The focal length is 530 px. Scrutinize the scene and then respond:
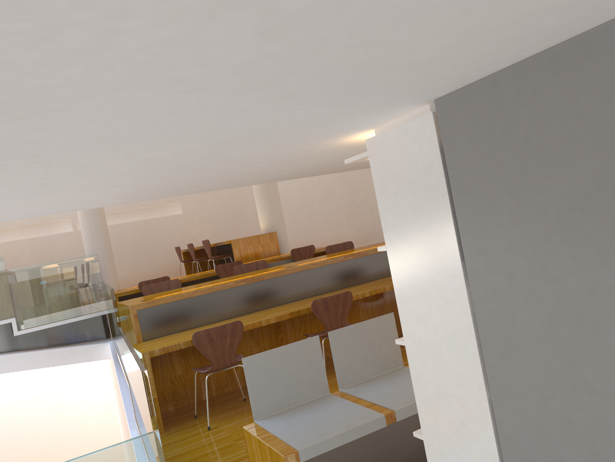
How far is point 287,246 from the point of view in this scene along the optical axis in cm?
902

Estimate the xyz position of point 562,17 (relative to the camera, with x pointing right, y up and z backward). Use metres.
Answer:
(0.45, 0.38, -0.95)

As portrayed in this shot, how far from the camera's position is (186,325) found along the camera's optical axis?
4.54m

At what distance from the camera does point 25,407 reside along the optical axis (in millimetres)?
9854

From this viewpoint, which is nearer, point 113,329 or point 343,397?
point 343,397

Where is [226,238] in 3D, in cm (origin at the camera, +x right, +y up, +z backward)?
(-180, -17, -1187)

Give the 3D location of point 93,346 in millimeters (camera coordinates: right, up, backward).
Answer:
(-2825, -1530, -7048)

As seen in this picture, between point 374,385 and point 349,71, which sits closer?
point 349,71

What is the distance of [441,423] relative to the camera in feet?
5.62

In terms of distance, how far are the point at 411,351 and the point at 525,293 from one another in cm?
56

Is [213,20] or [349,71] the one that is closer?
[213,20]

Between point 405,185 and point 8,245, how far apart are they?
400 inches

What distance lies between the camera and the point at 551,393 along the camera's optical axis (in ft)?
4.28

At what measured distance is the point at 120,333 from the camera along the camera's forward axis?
398 centimetres

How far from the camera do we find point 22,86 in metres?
0.78

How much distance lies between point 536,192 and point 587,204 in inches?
5.1

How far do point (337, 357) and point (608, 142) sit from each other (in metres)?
2.16

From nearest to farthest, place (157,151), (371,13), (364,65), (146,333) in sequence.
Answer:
(371,13), (364,65), (157,151), (146,333)

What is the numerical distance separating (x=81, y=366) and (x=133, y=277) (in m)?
1.97

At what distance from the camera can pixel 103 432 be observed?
1042 cm

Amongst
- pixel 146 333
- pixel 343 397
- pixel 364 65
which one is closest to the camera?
pixel 364 65

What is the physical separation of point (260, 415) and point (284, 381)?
0.69 feet

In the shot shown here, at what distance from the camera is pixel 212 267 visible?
11143 mm
